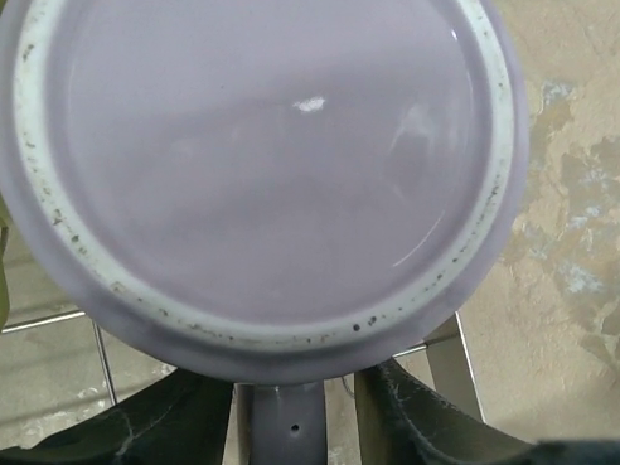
Q: The point at <594, 396> or the point at <265, 327>, farther from camera? Tell me briefly.
A: The point at <594, 396> is farther.
Q: The point at <206, 204> or the point at <550, 117>, farther from camera? Tell me briefly.
A: The point at <550, 117> is farther.
Q: Estimate depth: the point at <53, 211>. Measure in meters. Tell me briefly.
A: Roughly 0.081 m from the viewpoint.
Q: distance from camera to the point at <358, 339>? Measure in meters. Tell me briefly.
A: 0.086 m.
Q: How far is the point at <358, 339> to the point at <550, 117>? Measure in meters. Tell me briefly.
A: About 0.224 m apart.
